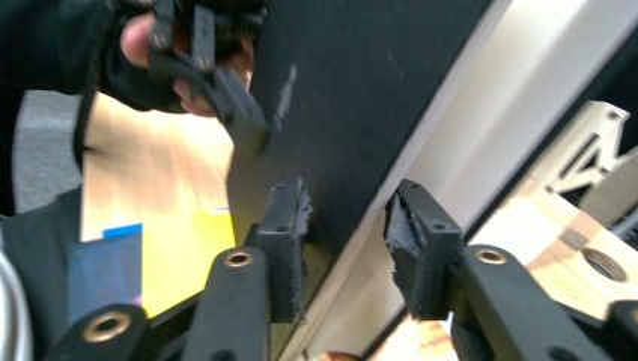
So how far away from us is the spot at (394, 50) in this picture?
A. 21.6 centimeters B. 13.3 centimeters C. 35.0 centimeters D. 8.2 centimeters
D. 8.2 centimeters
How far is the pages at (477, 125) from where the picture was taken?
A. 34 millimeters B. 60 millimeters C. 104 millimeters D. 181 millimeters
C. 104 millimeters
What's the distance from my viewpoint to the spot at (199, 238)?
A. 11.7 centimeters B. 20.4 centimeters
B. 20.4 centimeters
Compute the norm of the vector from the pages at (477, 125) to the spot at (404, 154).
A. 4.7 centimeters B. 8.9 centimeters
A. 4.7 centimeters
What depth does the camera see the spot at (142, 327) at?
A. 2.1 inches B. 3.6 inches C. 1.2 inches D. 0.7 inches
A. 2.1 inches
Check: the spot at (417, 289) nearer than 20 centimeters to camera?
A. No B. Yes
B. Yes
